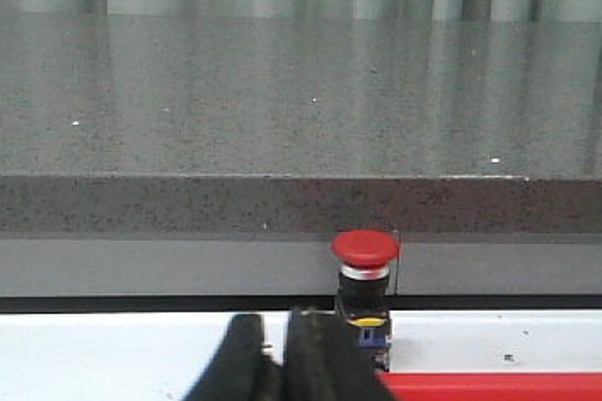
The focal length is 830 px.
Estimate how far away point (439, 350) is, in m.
0.512
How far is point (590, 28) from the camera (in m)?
1.017
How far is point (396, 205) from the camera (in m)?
0.531
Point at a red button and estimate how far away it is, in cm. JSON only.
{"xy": [365, 246], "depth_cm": 47.0}
